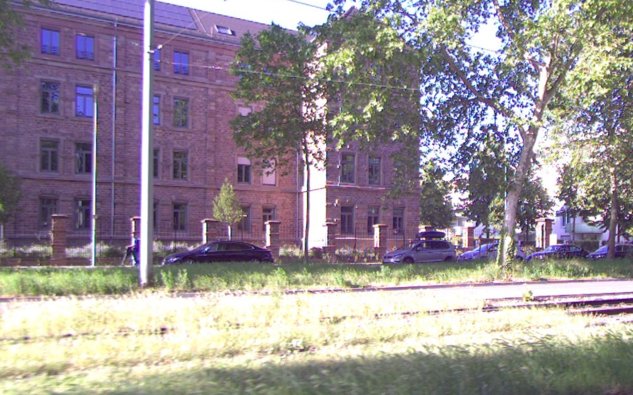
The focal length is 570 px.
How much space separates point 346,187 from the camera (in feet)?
143

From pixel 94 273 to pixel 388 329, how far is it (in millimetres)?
11650

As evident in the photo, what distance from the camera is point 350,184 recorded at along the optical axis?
43743mm

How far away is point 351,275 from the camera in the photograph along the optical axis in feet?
65.3

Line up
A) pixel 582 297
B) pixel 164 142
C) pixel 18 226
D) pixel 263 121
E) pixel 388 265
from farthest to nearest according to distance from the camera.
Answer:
pixel 164 142
pixel 18 226
pixel 263 121
pixel 388 265
pixel 582 297

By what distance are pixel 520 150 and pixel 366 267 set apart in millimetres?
8253

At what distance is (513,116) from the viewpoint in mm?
22217

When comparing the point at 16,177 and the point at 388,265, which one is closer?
the point at 388,265

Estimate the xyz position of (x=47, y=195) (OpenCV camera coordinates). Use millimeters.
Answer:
(-17979, -29, 41204)

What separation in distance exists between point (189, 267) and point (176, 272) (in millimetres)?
1468

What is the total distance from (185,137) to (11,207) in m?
13.3

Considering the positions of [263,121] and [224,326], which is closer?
[224,326]

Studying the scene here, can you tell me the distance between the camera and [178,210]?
146 ft

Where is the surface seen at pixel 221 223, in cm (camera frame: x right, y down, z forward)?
(-723, 199, 4544)

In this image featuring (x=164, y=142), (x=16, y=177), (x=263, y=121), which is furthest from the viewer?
(x=164, y=142)

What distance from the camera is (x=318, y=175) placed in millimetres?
43727

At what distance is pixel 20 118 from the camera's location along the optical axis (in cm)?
4071

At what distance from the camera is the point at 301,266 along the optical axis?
20609 mm

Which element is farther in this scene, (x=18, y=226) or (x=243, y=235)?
(x=243, y=235)

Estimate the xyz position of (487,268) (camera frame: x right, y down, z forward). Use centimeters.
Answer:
(692, 275, 2219)

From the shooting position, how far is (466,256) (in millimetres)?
28566

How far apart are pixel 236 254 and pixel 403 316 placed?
53.5 ft

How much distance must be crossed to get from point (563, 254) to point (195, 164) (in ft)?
93.6
